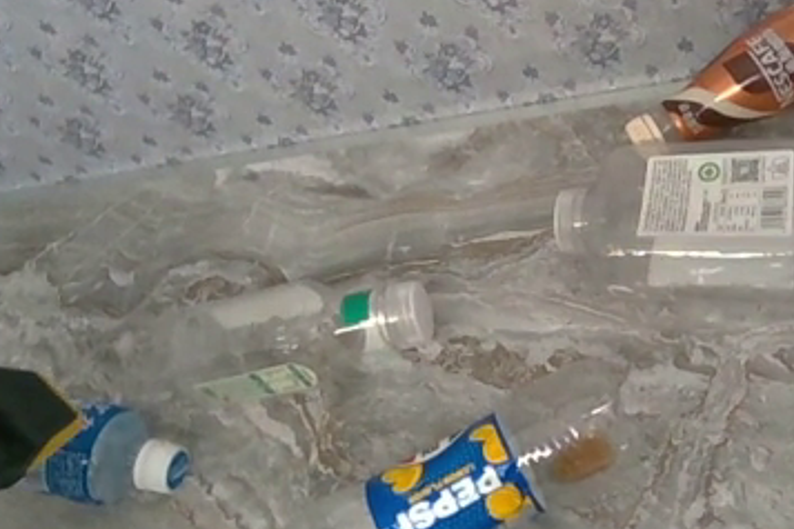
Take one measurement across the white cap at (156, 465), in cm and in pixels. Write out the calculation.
True size ≈ 3.2 cm
Endpoints: (134, 465), (190, 465)
Apparent size = 190 - 134 = 56 px
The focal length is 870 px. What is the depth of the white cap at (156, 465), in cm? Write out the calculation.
Distance = focal length × true size / apparent size = 870 × 3.2 / 56 = 49.7 cm
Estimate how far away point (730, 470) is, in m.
0.449
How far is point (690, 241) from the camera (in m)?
0.481
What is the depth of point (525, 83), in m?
0.665
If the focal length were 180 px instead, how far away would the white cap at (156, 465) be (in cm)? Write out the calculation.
Distance = focal length × true size / apparent size = 180 × 3.2 / 56 = 10.3 cm
